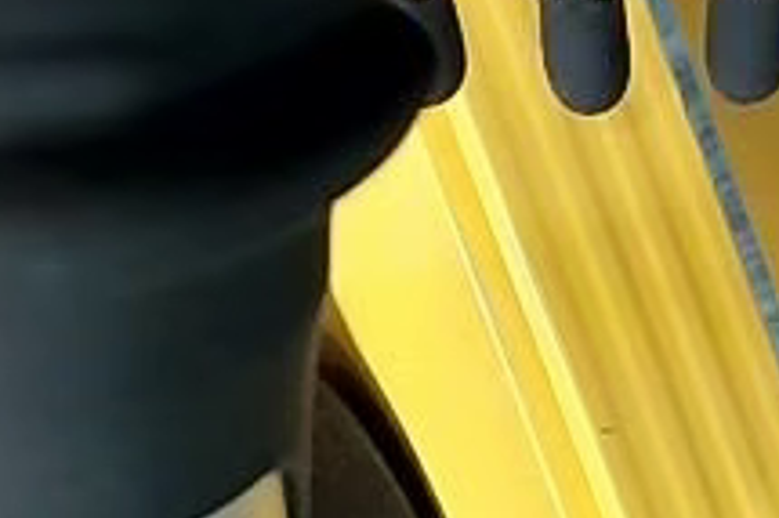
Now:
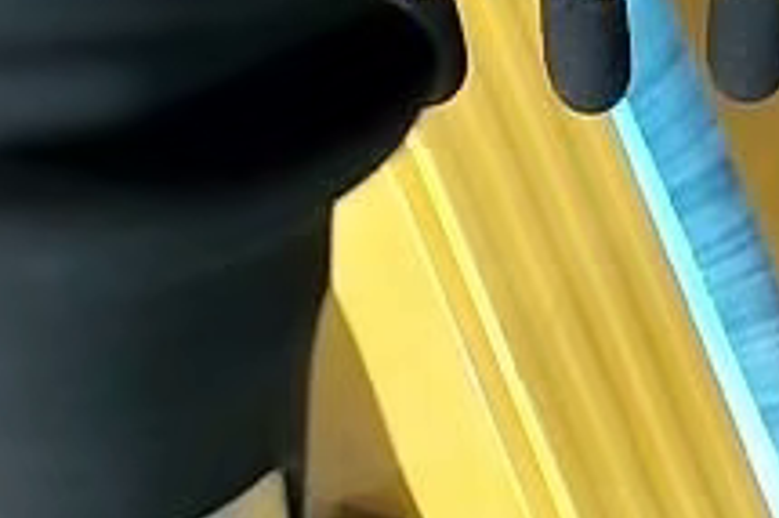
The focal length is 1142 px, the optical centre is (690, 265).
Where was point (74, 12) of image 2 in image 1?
on the gripper
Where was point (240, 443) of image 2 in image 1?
on the gripper
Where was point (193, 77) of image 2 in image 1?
on the gripper
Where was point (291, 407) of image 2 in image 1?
on the gripper
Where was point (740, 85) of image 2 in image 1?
on the gripper
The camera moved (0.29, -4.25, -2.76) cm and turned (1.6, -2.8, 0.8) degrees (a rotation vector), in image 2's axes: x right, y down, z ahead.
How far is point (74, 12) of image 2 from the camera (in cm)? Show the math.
Same point in image 1: it moves with the camera, so can't triangulate
Depth by eye ≈ 5.0 cm
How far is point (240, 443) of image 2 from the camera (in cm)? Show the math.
Same point in image 1: it moves with the camera, so can't triangulate
Depth by eye ≈ 7.1 cm
